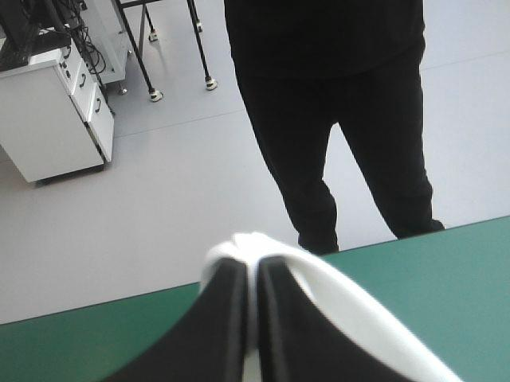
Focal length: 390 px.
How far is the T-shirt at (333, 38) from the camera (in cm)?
75.9
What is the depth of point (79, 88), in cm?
195.8
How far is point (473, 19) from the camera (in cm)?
265.5
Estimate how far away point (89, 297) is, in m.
1.596
